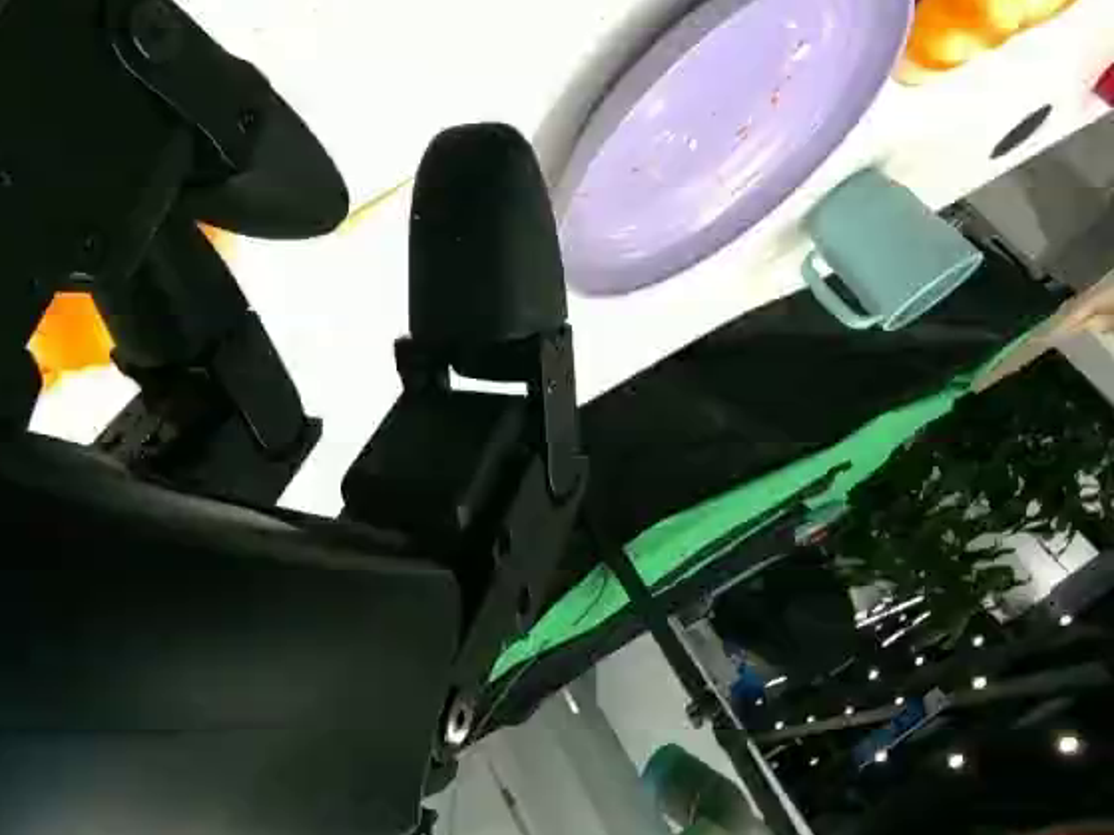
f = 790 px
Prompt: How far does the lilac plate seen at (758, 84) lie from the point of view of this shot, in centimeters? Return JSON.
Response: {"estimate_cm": 37.0}

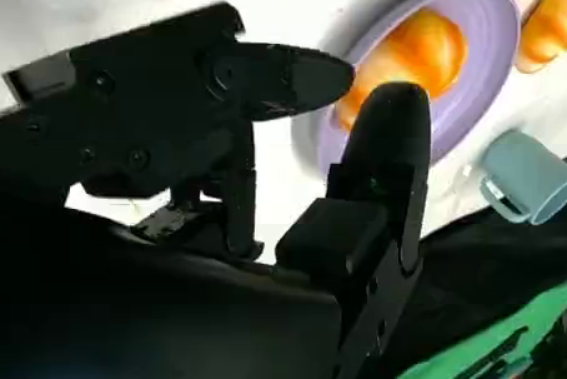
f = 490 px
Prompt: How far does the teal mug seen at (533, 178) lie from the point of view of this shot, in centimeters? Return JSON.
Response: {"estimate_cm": 53.6}

